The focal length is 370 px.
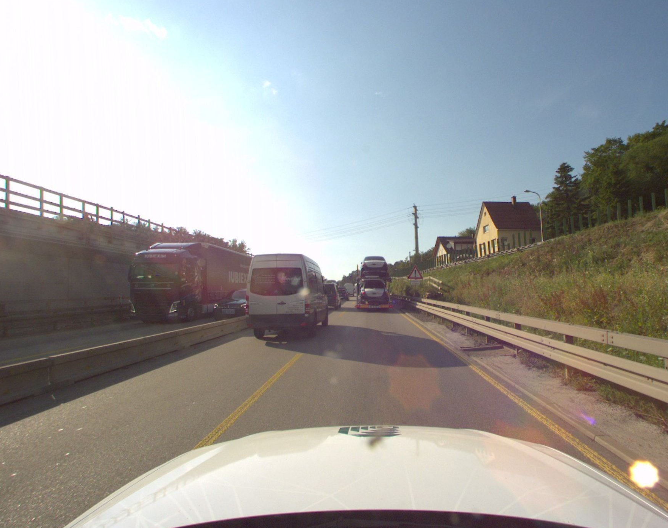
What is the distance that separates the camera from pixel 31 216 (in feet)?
60.0

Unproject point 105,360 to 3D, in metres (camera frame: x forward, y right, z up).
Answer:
(7.37, -4.32, -1.83)

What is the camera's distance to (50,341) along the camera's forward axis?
12.2m

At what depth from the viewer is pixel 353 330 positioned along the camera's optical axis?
544 inches

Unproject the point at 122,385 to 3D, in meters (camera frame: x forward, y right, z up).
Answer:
(6.16, -3.36, -1.95)

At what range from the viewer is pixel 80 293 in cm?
2218

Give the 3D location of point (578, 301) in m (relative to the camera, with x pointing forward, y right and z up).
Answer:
(9.92, 7.02, -1.06)

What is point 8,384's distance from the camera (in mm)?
5449

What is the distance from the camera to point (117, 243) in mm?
23903

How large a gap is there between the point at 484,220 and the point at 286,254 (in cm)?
5570

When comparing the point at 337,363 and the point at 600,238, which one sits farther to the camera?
the point at 600,238

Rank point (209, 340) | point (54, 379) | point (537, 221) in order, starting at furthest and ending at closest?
point (537, 221), point (209, 340), point (54, 379)

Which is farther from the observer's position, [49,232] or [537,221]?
[537,221]

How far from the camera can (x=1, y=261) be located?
58.6 feet

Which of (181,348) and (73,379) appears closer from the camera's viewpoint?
(73,379)

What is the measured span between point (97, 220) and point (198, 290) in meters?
7.55

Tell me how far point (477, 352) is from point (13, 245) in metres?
20.2

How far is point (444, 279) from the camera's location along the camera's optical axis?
106 feet

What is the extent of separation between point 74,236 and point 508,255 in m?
28.5

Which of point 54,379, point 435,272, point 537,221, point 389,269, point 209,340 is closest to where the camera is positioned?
point 54,379

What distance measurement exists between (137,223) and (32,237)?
7814mm

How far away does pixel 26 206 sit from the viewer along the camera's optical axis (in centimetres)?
1787

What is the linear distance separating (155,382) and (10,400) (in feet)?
5.80
